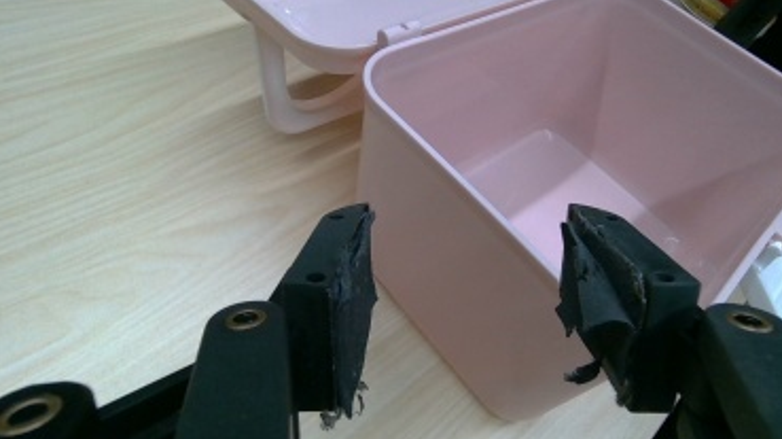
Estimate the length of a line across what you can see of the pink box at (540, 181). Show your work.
Actual size: about 24.6 cm
Edges: (384, 283), (744, 51)
Size in the image = sqrt((744 - 384)^2 + (283 - 51)^2) = 428 px
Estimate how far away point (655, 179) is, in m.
0.337
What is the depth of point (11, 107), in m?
0.289
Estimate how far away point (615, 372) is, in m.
0.081
